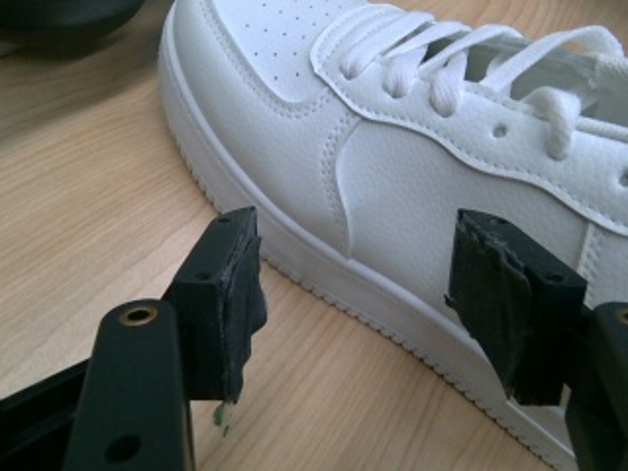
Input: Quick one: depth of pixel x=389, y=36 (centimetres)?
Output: 13.8 cm
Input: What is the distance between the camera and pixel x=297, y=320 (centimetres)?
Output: 16.1 cm
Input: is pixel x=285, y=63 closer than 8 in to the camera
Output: Yes
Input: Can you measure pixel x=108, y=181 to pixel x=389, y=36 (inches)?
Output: 4.6 in
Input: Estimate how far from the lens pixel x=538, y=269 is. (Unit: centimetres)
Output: 7.4 cm
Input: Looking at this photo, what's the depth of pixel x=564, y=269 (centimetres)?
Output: 7.4 cm
